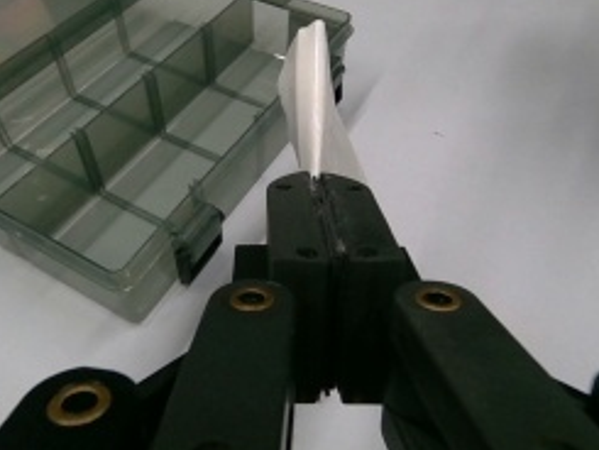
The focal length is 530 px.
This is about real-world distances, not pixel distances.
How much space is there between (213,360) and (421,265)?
0.618 feet

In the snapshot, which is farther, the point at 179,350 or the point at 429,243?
the point at 429,243

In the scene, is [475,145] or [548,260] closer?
[548,260]

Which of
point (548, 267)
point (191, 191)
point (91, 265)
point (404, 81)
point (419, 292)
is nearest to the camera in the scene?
point (419, 292)

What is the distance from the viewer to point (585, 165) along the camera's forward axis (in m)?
0.286

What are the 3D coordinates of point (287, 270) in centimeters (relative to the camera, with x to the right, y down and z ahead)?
(-0.2, 0.7, 8.5)

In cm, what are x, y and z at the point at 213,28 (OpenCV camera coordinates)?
(-4.7, -10.9, 29.0)

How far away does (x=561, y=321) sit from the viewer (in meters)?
0.227

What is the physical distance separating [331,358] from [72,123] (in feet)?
0.817

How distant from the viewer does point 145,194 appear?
25.7 cm

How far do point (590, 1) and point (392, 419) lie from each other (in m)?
0.420

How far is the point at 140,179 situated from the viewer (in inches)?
10.35

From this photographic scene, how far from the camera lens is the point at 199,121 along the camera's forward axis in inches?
11.49

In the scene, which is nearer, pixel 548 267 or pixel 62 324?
pixel 62 324

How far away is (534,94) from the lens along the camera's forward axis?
0.323 metres

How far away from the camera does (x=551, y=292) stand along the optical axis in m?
0.236

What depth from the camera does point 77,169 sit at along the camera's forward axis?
0.775 ft

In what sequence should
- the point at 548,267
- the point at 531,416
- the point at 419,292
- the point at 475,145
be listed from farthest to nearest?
1. the point at 475,145
2. the point at 548,267
3. the point at 419,292
4. the point at 531,416

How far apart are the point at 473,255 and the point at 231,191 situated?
0.114 m

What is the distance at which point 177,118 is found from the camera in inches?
11.49

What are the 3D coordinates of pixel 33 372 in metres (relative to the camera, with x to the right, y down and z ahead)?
(-0.103, 0.057, 0.201)

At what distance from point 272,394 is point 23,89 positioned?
27.1 centimetres
